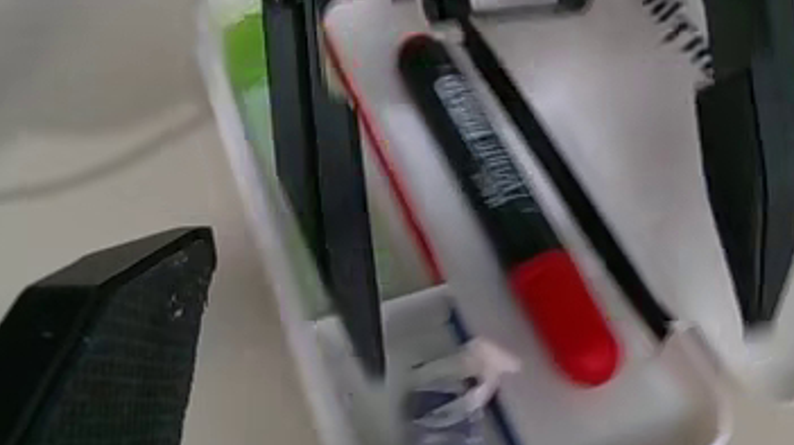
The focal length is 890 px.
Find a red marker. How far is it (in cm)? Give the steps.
Pixel: (548, 288)
Edges: (483, 223), (533, 196)
Size in pixels = √((533 - 483)² + (223 - 196)²) = 57 px
Physical size ≈ 1.6 cm
Depth = focal length · physical size / size in pixels = 890 · 1.6 / 57 = 25.0 cm
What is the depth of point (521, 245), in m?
0.24
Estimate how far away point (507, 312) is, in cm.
23.9
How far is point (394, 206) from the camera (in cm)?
26.1
